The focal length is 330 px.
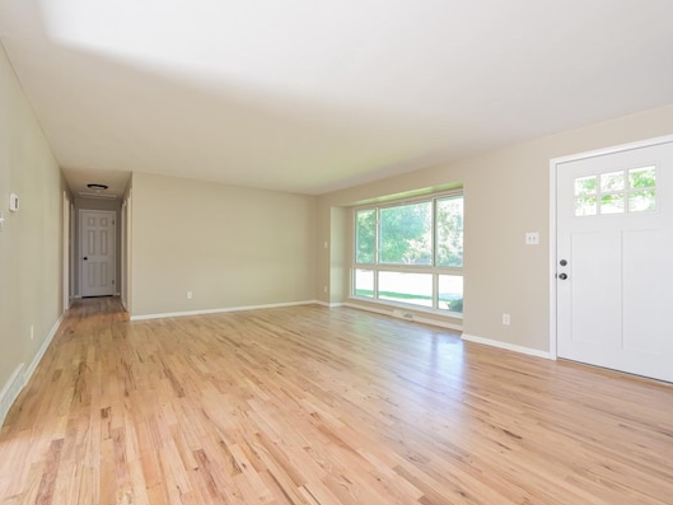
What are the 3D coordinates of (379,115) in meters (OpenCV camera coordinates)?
(0.39, -1.25, 2.98)

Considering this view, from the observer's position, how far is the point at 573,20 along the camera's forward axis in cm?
177

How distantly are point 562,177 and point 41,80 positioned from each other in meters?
4.68

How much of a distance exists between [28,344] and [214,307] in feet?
10.4

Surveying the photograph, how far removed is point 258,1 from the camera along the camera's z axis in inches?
65.2

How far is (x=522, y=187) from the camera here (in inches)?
146

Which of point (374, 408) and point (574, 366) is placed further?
point (574, 366)

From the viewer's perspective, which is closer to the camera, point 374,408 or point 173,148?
point 374,408

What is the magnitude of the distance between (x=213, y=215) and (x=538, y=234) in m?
5.09

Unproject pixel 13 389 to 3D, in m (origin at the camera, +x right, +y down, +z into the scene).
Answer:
(-2.27, 0.97, 2.31)

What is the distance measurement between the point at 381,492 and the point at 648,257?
309 centimetres

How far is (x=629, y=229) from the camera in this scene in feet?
9.76

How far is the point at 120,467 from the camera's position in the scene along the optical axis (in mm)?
1616

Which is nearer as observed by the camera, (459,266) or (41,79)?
(41,79)

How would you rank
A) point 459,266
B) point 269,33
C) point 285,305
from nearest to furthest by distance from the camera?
1. point 269,33
2. point 459,266
3. point 285,305

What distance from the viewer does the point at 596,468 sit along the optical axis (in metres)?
1.65

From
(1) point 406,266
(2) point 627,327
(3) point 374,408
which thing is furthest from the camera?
(1) point 406,266

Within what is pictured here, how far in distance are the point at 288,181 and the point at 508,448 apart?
4.98m

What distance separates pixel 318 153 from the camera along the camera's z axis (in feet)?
13.6

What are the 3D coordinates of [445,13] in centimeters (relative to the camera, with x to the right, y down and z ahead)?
(57, -125, 172)

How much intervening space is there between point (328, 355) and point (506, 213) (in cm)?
264

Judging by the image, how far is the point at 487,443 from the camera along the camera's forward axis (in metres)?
1.86

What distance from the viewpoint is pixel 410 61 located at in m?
2.15
